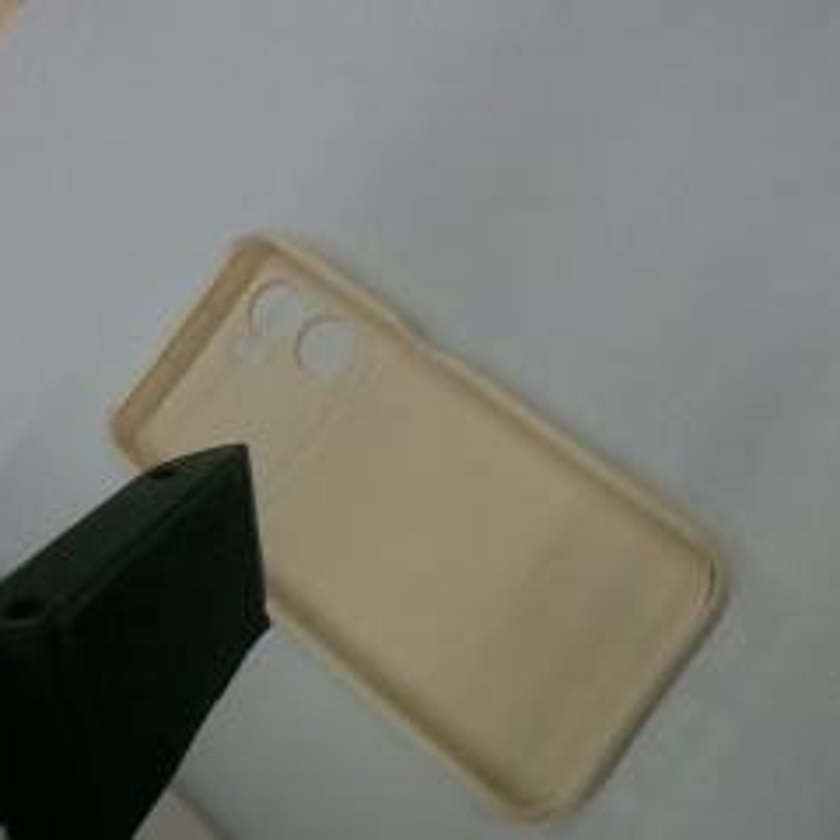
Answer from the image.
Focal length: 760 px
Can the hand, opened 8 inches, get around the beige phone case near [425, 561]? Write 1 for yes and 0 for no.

1

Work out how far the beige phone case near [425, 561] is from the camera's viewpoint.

About 202 millimeters from the camera.

